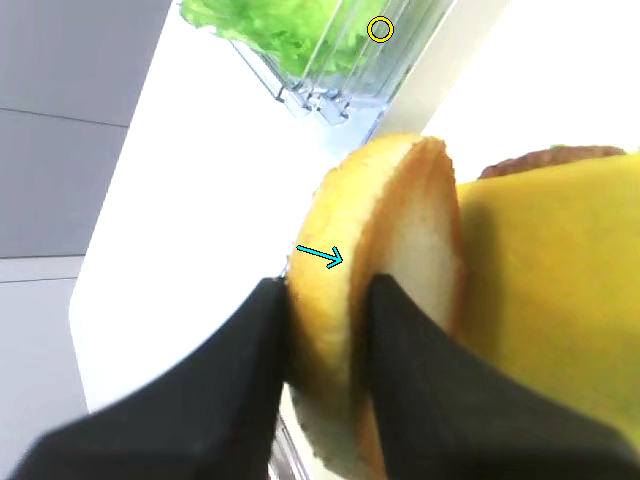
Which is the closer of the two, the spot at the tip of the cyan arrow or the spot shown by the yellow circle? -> the spot at the tip of the cyan arrow
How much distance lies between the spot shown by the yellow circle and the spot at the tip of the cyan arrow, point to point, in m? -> 0.149 m
